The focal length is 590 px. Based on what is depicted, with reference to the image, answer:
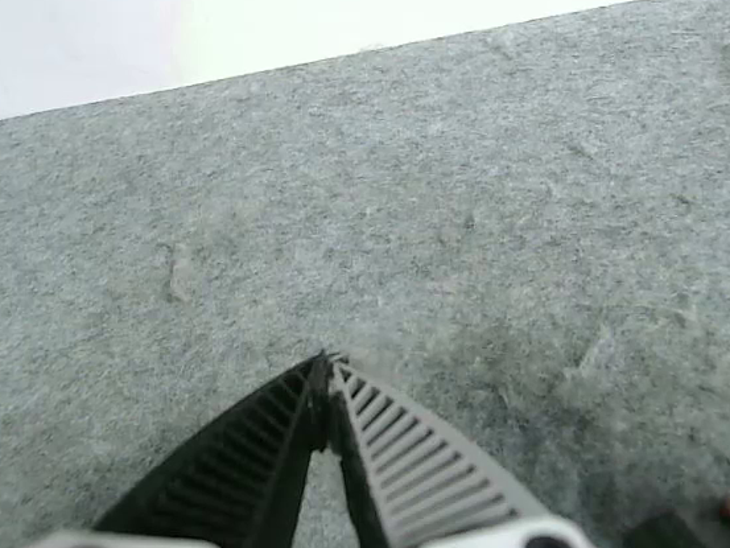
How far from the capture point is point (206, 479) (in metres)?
0.089

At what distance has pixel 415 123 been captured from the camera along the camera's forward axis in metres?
0.352

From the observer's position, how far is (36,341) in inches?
10.69

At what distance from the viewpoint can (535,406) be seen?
0.210 metres

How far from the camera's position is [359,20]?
1.355 feet

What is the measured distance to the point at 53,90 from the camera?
42.5 cm

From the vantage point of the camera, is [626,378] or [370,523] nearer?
[370,523]

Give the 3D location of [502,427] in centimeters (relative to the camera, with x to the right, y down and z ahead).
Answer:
(4.8, 5.3, 20.6)

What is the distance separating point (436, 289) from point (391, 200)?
68 mm

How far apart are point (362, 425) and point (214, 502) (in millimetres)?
29

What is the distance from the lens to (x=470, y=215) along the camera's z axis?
0.943 feet

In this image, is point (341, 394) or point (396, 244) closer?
point (341, 394)

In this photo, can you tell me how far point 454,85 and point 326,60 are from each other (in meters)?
0.103

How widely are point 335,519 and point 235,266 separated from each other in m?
0.136

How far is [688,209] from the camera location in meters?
0.269

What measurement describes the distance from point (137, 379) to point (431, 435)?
0.594ft

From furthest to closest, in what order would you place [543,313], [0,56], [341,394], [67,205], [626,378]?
[0,56], [67,205], [543,313], [626,378], [341,394]

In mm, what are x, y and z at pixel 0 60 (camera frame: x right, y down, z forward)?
(-249, -146, 406)

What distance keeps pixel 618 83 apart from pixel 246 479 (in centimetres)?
33.8

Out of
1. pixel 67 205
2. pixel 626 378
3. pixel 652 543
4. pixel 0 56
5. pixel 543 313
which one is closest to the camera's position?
pixel 652 543

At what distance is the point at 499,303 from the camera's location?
246mm

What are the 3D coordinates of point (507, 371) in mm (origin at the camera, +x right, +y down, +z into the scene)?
(53, 36, 222)

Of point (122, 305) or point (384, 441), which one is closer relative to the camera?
point (384, 441)
